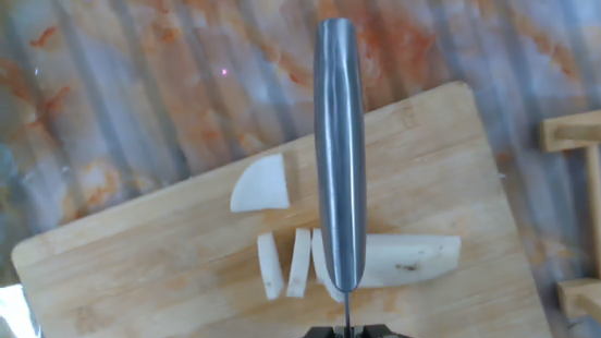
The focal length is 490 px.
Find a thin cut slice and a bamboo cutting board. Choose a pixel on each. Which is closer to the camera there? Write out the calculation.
Thin cut slice: at (272, 274), depth ~ 30.6 cm
Bamboo cutting board: at (142, 279), depth ~ 34.3 cm
Compare the depths: 30.6 < 34.3
Closer: thin cut slice
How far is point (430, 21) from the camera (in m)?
0.328
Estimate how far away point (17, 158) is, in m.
0.354
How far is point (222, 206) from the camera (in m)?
0.334
